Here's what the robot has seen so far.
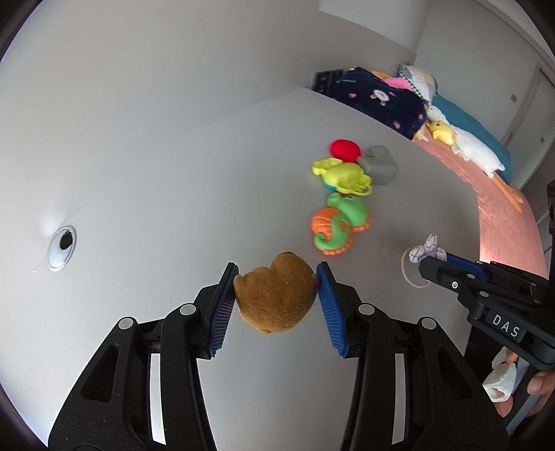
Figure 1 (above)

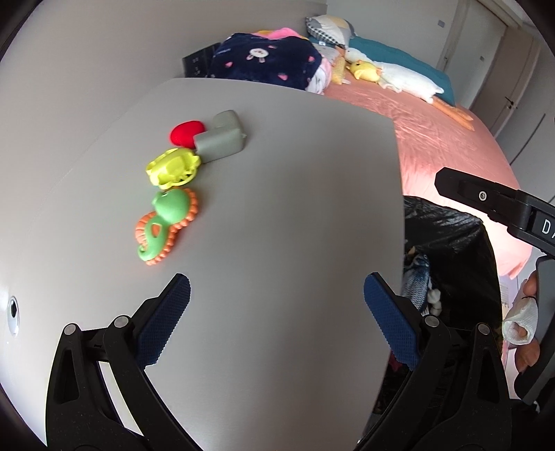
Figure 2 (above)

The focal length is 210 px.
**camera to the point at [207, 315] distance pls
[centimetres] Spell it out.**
Fifteen centimetres.

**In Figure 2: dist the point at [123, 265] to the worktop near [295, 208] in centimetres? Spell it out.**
Eighteen centimetres.

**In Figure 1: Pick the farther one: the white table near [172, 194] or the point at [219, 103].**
The point at [219, 103].

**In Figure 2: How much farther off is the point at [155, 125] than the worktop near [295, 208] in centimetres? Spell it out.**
Six centimetres.

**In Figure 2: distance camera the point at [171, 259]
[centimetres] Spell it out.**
Seventeen centimetres.

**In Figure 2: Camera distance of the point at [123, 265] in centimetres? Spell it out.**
Sixteen centimetres.

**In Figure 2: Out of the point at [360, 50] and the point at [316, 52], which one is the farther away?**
The point at [360, 50].

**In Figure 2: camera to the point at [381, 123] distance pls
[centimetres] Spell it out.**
Thirty-one centimetres.

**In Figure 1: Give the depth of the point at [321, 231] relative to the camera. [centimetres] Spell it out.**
Twenty centimetres.

